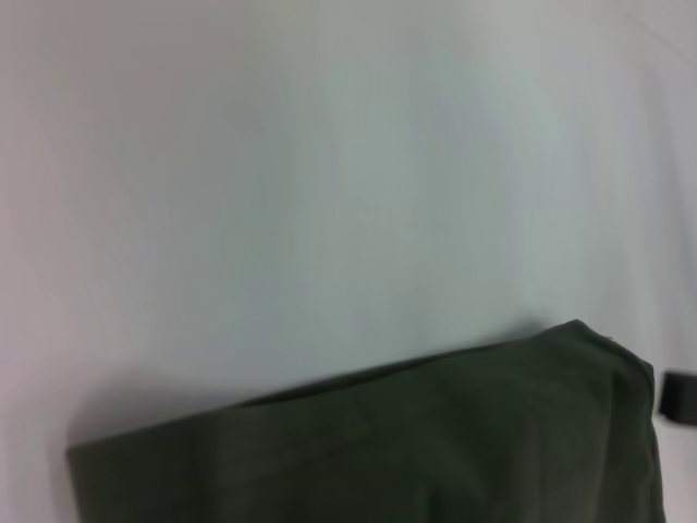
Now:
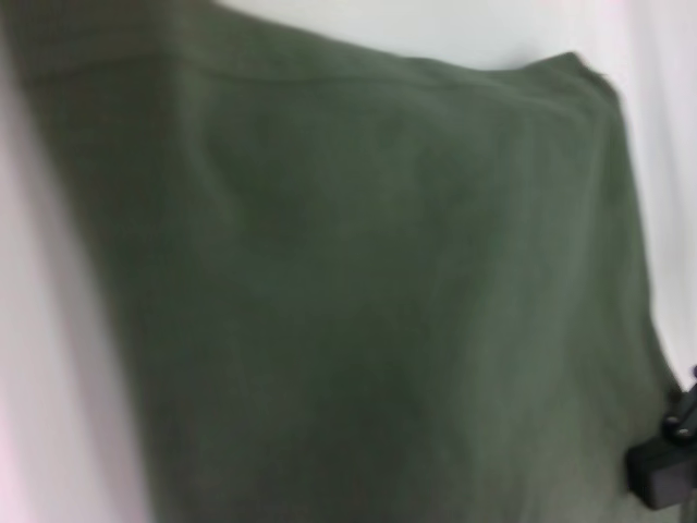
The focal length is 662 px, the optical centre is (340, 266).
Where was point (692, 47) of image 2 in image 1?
out of view
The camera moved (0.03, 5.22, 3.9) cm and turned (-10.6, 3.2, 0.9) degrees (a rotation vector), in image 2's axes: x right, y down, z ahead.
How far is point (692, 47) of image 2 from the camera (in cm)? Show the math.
In image 1: out of view, so can't triangulate
Depth ≈ 55.1 cm
